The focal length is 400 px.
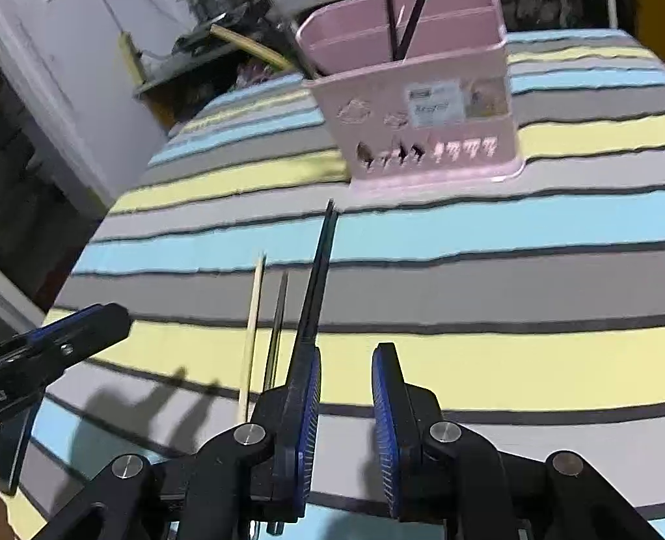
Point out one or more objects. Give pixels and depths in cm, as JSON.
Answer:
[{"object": "pink utensil holder", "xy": [411, 107], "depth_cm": 25.6}, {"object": "black chopstick", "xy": [320, 276], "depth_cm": 27.8}]

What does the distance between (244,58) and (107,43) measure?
0.579m

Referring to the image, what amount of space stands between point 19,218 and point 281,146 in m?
3.360

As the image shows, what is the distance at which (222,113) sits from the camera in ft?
2.031

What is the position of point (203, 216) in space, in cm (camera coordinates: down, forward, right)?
(-5.4, 39.4, -13.3)

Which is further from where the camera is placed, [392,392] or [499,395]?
[499,395]

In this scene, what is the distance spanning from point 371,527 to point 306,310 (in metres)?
0.144

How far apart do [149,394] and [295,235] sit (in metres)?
0.169

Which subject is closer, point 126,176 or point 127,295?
point 127,295

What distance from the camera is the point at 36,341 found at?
13.2 cm

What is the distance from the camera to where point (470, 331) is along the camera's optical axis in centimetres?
21.0

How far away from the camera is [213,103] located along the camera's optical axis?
27.83 inches

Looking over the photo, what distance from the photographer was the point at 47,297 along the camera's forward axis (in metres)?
1.984

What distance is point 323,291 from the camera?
269 millimetres

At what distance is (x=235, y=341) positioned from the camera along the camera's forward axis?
0.270 m

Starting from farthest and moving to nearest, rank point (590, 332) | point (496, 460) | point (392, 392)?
point (590, 332) > point (392, 392) > point (496, 460)

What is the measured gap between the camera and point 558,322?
0.190 meters

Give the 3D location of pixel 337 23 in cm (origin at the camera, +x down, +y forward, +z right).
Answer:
(-20.8, 29.2, 0.3)
